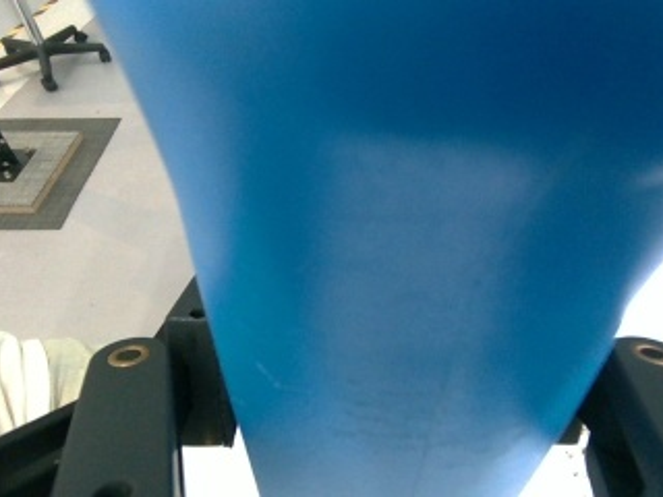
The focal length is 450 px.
1. What is the distance between the camera and pixel 170,247? Roughly is fine.
Roughly 134 cm
2. Under 80 cm from the camera, pixel 56,135? (Y/N)
N
3. How far into the scene is pixel 185,322, counting from the camera? Roughly is fine.
Roughly 8 cm
4. Does pixel 630,355 appear closer to the camera than pixel 17,365 in this picture? (Y/N)
Y
5. what is distance of pixel 183,382 to the camera
Roughly is fine.
Roughly 8 cm
6. What's the 3D distance pixel 63,27 to pixel 170,247? Roughly is fine.
Roughly 193 cm
7. Compute the depth of pixel 63,27 in camera coordinates. Roughly is fine.
Roughly 245 cm
